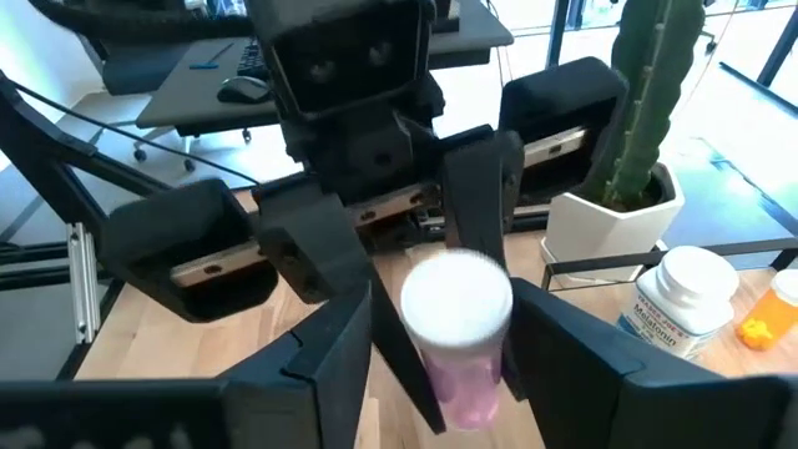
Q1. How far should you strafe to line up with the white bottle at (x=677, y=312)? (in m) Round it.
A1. Right: 0.15 meters.

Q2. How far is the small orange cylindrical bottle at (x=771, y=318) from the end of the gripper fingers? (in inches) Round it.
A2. 11 inches.

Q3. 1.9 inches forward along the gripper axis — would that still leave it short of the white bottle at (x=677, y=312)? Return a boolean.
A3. True

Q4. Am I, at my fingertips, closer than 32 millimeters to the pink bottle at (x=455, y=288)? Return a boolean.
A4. True

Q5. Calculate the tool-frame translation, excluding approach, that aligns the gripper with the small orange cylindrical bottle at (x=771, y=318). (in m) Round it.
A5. Right: 0.23 meters, down: 0.10 meters.

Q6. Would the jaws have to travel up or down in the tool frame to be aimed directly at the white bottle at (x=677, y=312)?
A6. Down.

